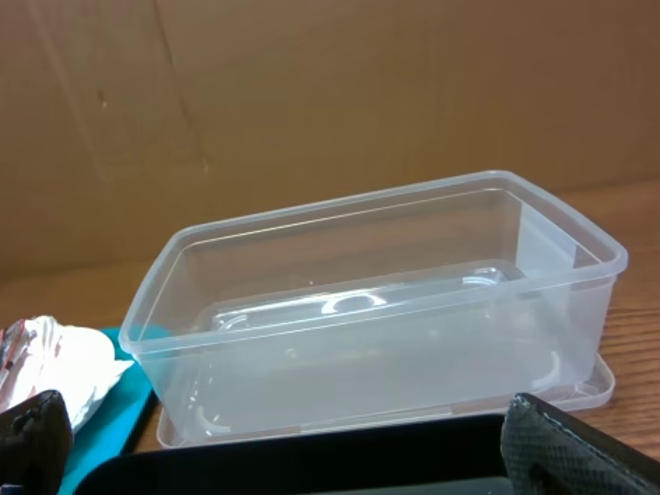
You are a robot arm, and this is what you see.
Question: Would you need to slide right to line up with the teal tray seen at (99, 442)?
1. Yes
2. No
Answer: 2.

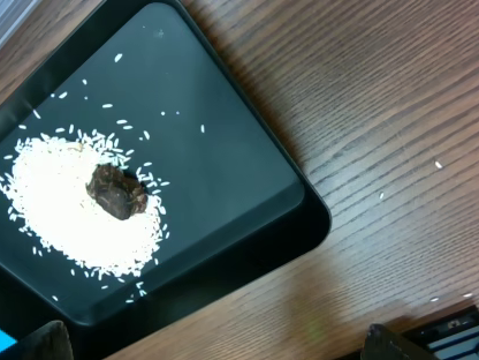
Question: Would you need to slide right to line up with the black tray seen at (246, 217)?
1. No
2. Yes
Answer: 2.

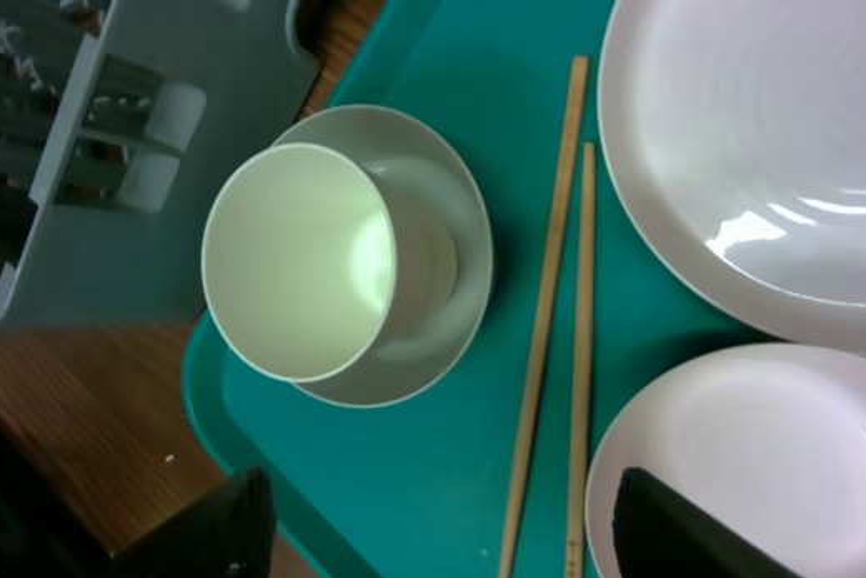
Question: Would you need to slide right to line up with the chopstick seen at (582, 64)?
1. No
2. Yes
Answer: 2.

